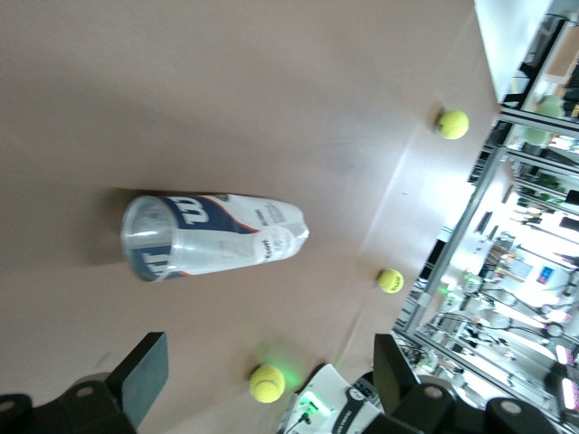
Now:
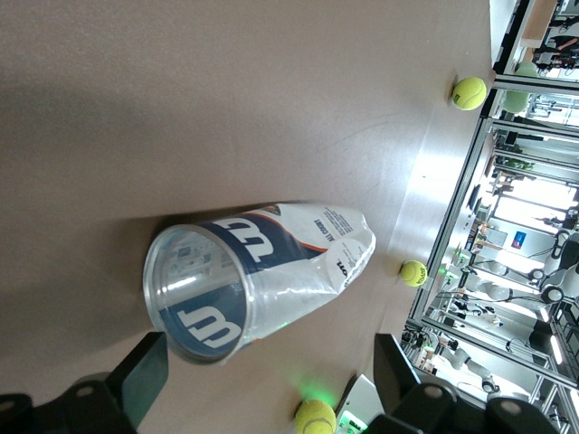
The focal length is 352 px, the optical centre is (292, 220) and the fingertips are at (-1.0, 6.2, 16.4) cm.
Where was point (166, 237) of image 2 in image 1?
[138, 202]
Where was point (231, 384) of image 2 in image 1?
[187, 323]
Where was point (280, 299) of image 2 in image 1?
[202, 250]
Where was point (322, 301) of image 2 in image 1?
[241, 262]
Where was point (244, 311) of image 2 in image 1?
[173, 250]
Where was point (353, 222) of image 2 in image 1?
[288, 216]
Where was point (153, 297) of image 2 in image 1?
[126, 239]
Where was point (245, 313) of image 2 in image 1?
[173, 252]
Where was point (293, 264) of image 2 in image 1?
[221, 232]
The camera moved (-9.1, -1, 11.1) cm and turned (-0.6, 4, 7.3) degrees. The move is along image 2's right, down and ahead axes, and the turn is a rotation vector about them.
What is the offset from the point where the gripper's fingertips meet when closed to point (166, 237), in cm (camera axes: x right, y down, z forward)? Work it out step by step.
In image 1: (138, 202)
Lens distortion: small
Without the rotation = (138, 202) rotated by (0.6, -4, -7.3) degrees = (106, 220)
Parallax in x = 106 − 166 = -60 px
Pixels from centre = 106 − 292 = -186 px
Depth = (focal length × move right − pixels from centre × move ahead) ÷ parallax = (352 × (-9.1) − (-186) × 11.1) ÷ (-60) = (-3203.2 − (-2064.6)) ÷ (-60) = -1138.6 ÷ (-60) = 19.0 cm
Right of the camera = (x − centre x) × depth ÷ focal length = (166 − 292) × 19.0 ÷ 352 = -6.8 cm
Down from the camera = (y − centre y) × depth ÷ focal length = (237 − 220) × 19.0 ÷ 352 = 0.9 cm
Offset = (right, down, depth) − fingertips = (-6.8, 0.9, 19.0) − (-1.0, 6.2, 16.4) = (-5.8, -5.3, 2.6) cm
Would the fingertips close on that exact spot? no
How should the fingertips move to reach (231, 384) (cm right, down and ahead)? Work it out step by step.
In image 1: (187, 323)
Lens distortion: small
Without the rotation = (187, 323) rotated by (0.6, -4, -7.3) degrees = (174, 336)
Parallax in x = 174 − 231 = -57 px
Pixels from centre = 174 − 292 = -118 px
Depth = (focal length × move right − pixels from centre × move ahead) ÷ parallax = (352 × (-9.1) − (-118) × 11.1) ÷ (-57) = (-3203.2 − (-1309.8)) ÷ (-57) = -1893.4 ÷ (-57) = 33.2 cm
Right of the camera = (x − centre x) × depth ÷ focal length = (231 − 292) × 33.2 ÷ 352 = -5.8 cm
Down from the camera = (y − centre y) × depth ÷ focal length = (384 − 220) × 33.2 ÷ 352 = 15.5 cm
Offset = (right, down, depth) − fingertips = (-5.8, 15.5, 33.2) − (-1.0, 6.2, 16.4) = (-4.8, 9.3, 16.8) cm
Would the fingertips close on that exact spot? no
